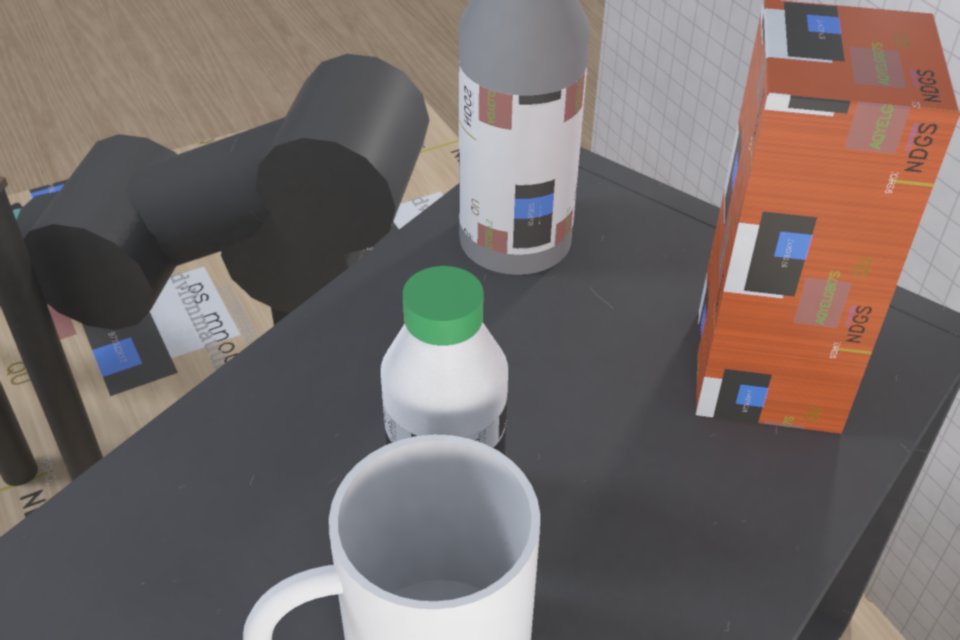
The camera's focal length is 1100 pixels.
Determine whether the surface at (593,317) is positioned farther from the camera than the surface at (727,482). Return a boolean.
true

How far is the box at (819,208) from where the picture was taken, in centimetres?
44.8

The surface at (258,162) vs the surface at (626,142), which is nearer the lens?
surface at (258,162)

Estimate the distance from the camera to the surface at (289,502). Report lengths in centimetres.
50.6

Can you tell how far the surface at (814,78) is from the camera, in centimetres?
42.4

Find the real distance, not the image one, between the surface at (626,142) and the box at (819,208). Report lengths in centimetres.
103.5

